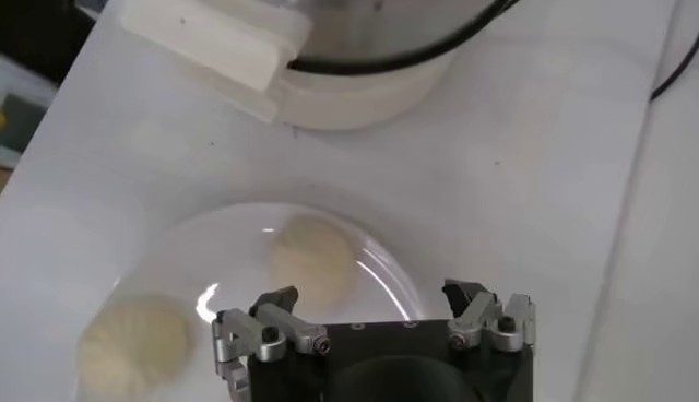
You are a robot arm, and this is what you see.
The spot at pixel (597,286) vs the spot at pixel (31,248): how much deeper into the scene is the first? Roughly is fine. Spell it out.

Sixty-eight millimetres.

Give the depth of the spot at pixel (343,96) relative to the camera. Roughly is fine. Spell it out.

Two hundred eighty-three millimetres.

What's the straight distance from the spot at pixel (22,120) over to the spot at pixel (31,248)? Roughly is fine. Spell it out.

Six hundred eighty-seven millimetres.

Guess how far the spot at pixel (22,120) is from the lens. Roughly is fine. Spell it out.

Seven hundred ninety-six millimetres.

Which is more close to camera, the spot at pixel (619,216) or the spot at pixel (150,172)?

The spot at pixel (150,172).

